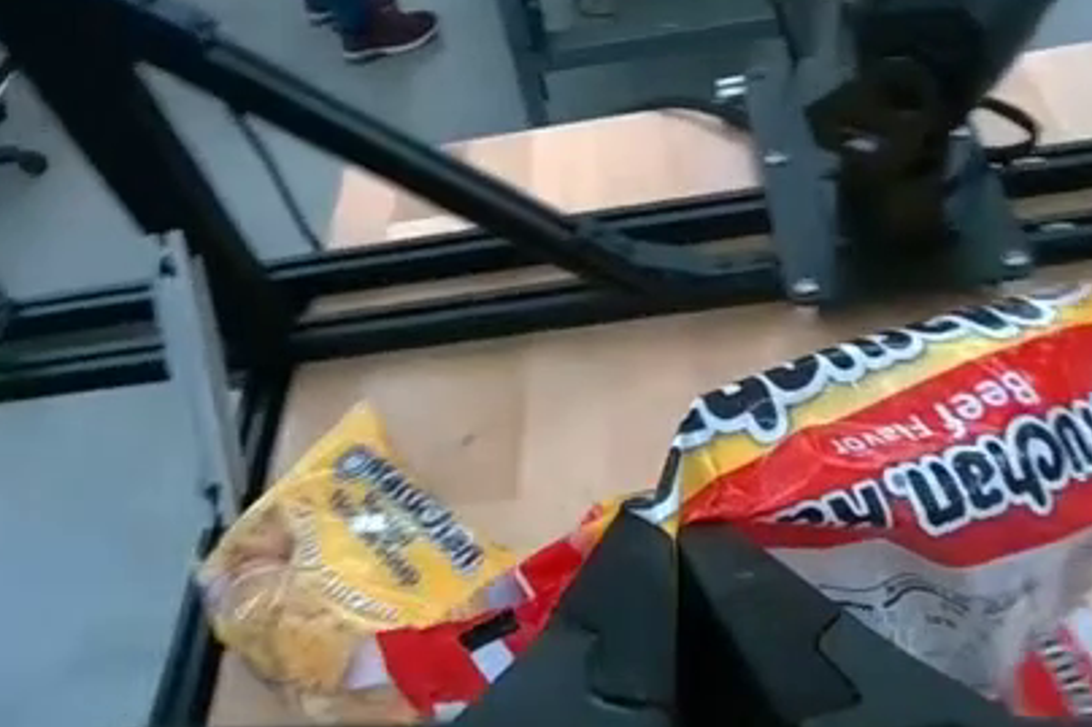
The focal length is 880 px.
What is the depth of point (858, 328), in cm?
46.7
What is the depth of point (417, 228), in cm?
58.2
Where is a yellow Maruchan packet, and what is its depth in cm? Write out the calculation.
Position in the image: (347, 563)
Edge pixels: (250, 665), (425, 493)
Size in pixels = √((425 − 250)² + (665 − 493)²) = 245 px
True size ≈ 10.4 cm
Depth = focal length × true size / size in pixels = 880 × 10.4 / 245 = 37.4 cm
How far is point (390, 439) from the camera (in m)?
0.48
